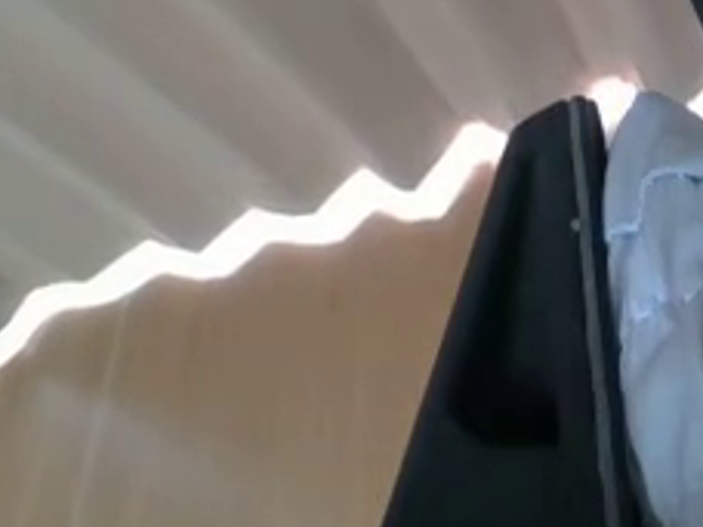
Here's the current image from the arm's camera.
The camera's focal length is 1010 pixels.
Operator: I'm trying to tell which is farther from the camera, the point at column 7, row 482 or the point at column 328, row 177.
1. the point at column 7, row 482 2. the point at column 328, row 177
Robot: 1
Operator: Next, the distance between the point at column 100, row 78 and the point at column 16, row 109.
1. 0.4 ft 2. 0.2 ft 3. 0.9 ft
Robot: 1
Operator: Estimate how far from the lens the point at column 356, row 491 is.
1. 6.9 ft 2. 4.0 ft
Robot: 2
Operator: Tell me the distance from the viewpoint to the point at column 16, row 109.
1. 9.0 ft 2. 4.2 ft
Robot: 2
